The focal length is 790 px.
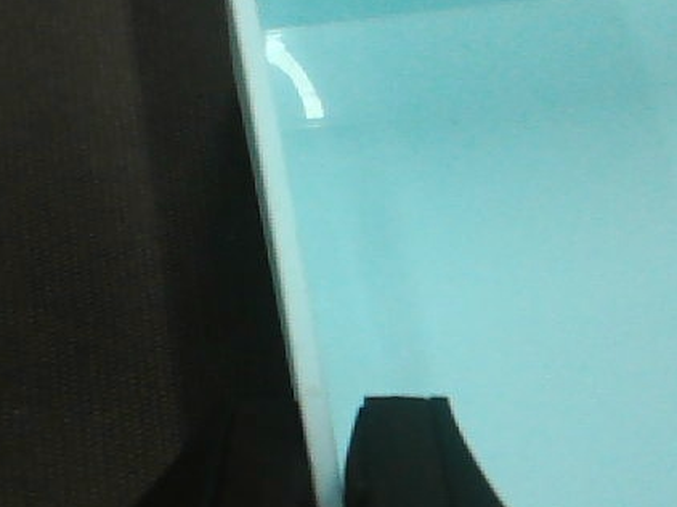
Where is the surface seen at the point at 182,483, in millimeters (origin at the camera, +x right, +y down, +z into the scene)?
(-18, 26, 90)

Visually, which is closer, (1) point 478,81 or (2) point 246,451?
(2) point 246,451

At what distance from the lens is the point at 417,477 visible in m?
0.090

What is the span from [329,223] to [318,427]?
13.7cm

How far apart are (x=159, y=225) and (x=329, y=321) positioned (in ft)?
0.190

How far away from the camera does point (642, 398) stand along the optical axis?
231mm

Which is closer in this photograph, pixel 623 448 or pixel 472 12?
pixel 623 448

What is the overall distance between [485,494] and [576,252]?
0.519 ft

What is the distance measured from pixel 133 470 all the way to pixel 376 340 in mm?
75

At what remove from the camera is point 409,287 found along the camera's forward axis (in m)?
0.230

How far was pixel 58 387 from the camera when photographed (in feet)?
0.707

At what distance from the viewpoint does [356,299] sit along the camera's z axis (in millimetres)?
229

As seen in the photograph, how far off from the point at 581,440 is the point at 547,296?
0.041m

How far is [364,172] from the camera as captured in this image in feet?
0.780

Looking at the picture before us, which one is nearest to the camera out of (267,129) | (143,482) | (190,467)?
(190,467)

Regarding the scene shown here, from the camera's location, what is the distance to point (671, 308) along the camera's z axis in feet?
0.774

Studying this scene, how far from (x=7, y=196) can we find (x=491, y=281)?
142mm

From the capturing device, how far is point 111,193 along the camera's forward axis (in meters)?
0.232

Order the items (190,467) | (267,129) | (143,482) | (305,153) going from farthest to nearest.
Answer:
(305,153), (143,482), (267,129), (190,467)

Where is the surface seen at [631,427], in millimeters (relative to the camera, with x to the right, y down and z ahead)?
(82, 49, 229)

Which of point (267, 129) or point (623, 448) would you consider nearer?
point (267, 129)

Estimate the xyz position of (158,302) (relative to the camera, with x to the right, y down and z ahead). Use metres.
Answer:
(-0.052, 0.014, 0.227)

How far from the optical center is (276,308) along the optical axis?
224 millimetres
